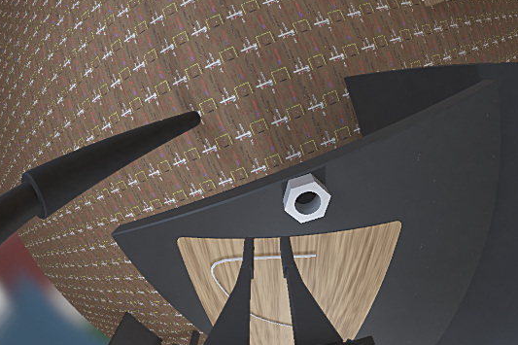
need the TCP aimed at the point at column 222, row 266, camera frame up or down?
=> Down
What's the approach-axis offset to the nut at column 310, row 207 from the fingertips? Use centimetres.
=> 5.1 centimetres
Find how much the point at column 185, row 243 is above or below the end effector axis, per the wrist camera. Use centimetres.
=> 6.1 centimetres down
i need the depth for the point at column 185, row 243
Use centimetres.
=> 22.4 centimetres
Estimate the left/right move needed to align the gripper with the nut at column 310, row 207. Use centimetres.
=> 4.4 centimetres to the right
Still short of the point at column 360, row 288 after the jaws advance 10 centimetres straight ahead?
=> No
To aim at the point at column 360, row 288, where should the TCP go, across and up or down? Use centimetres.
=> 14.1 centimetres to the right, then 15.9 centimetres down
Robot, how far forward along the tool axis is the point at column 222, row 266 from your fingertips? Use centimetres.
=> 6.4 centimetres
